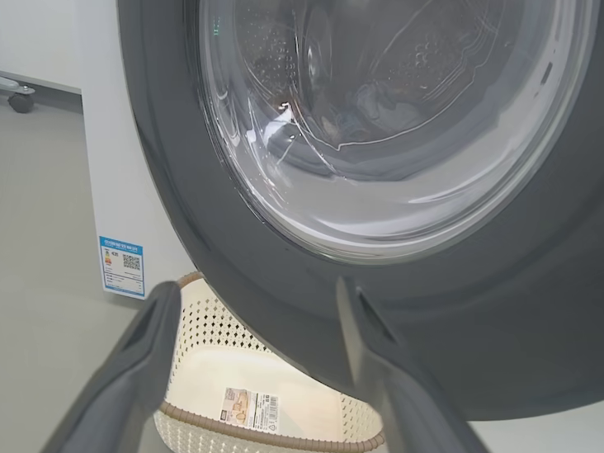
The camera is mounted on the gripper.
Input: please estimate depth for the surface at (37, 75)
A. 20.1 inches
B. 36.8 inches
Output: B.
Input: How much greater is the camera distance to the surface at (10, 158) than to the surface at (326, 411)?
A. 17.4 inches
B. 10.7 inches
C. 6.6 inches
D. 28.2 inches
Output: B.
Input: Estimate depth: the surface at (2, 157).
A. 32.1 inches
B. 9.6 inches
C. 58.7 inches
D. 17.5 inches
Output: A.
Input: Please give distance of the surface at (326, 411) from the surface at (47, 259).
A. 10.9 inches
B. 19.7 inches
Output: B.
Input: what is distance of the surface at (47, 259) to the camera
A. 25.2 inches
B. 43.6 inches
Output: A.
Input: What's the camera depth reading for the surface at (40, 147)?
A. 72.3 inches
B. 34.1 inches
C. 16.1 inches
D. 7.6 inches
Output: B.
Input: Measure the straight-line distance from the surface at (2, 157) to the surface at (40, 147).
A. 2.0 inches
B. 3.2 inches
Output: B.
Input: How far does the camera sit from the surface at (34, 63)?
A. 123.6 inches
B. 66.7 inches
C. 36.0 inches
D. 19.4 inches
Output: C.
